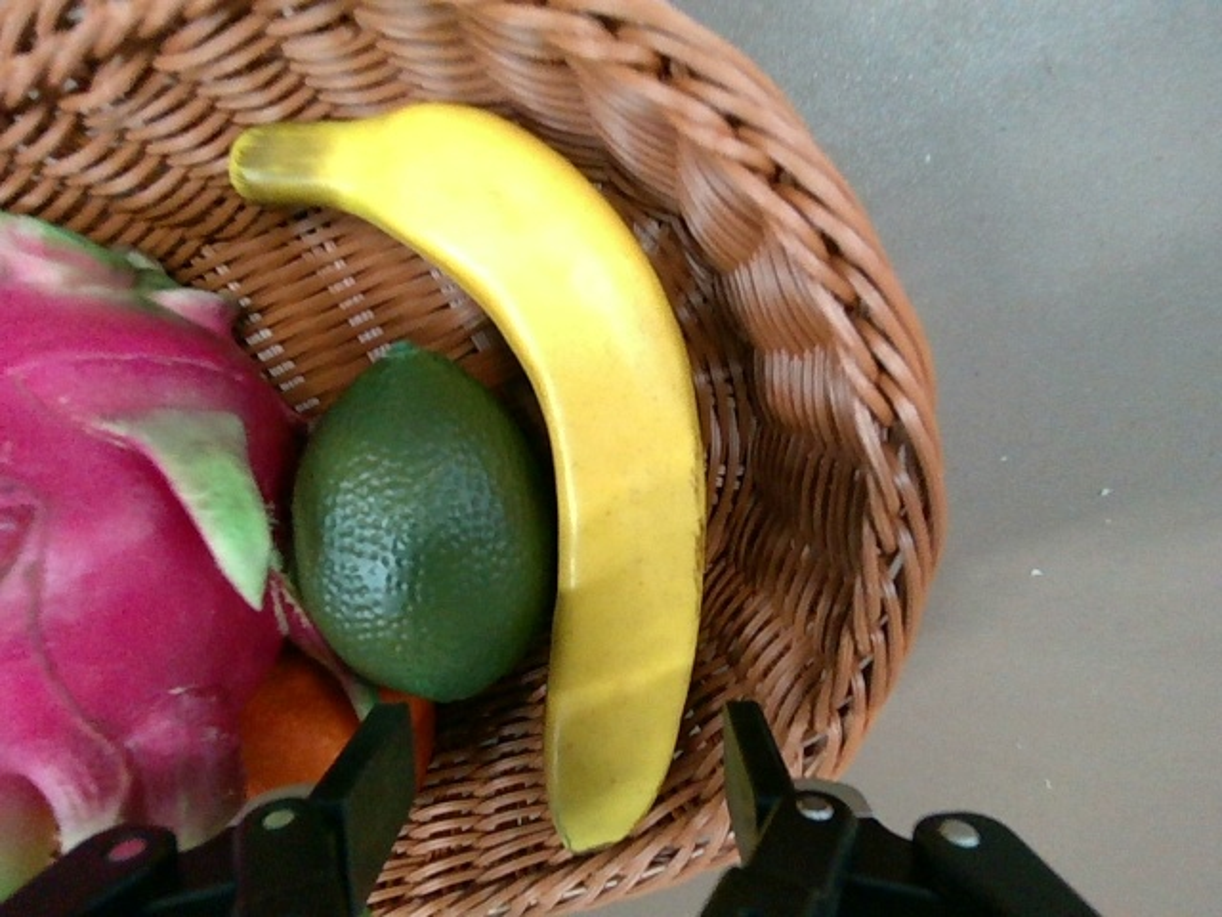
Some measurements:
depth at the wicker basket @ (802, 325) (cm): 15.1
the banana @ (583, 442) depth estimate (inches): 6.3
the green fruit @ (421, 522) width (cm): 7.2
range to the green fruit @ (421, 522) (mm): 159
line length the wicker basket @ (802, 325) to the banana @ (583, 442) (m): 0.052
